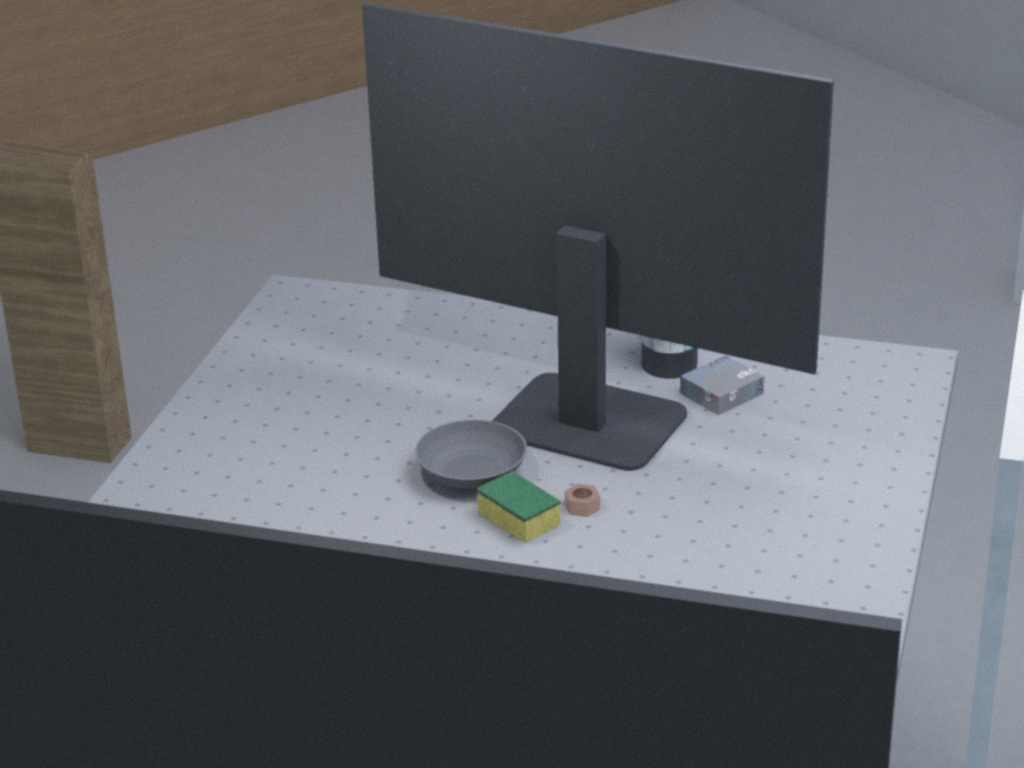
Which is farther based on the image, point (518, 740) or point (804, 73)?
point (804, 73)

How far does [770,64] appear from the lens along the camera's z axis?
19.770ft

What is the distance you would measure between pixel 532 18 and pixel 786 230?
12.909 feet

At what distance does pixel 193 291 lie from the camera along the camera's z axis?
488.7 cm

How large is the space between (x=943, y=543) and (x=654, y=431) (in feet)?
4.837

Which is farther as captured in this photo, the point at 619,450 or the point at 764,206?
the point at 619,450

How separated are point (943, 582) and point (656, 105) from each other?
67.30 inches

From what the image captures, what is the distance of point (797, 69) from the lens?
598.8 cm

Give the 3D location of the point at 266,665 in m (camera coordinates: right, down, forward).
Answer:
(-0.262, 0.300, 2.200)

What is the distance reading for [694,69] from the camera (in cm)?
234.0

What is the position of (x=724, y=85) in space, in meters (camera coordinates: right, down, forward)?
(0.240, -0.337, 2.331)

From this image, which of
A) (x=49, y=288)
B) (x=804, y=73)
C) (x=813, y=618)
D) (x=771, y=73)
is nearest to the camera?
(x=813, y=618)

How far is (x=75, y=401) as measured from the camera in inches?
164.56

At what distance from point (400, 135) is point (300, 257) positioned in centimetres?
247.6

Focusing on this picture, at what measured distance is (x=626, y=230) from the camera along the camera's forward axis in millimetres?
2486

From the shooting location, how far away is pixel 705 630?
2.017 meters

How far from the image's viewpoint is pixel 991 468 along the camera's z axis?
4.144m
